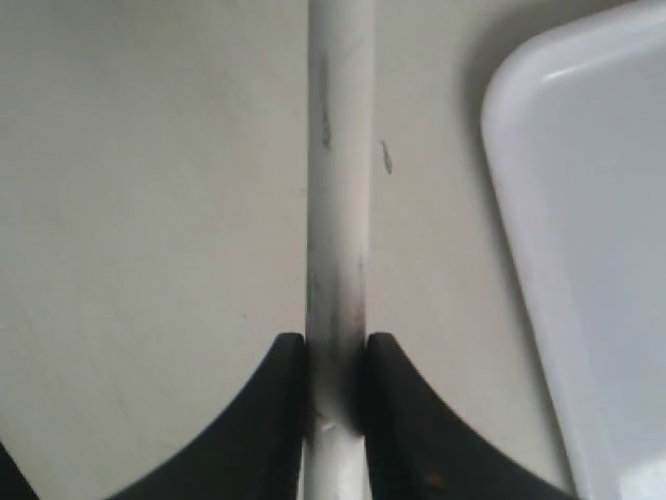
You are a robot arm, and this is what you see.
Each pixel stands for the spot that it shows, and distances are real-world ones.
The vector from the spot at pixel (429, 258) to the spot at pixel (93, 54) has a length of 16.5 centimeters.
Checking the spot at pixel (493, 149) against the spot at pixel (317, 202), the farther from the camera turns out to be the spot at pixel (493, 149).
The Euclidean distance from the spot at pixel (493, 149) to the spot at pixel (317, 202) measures 12.1 centimeters.
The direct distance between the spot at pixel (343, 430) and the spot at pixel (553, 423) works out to 15.8 centimeters.
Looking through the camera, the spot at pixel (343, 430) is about 10.8 centimeters away.
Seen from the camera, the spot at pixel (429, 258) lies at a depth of 21.9 centimeters.
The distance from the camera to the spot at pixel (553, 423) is 22.7 centimeters.
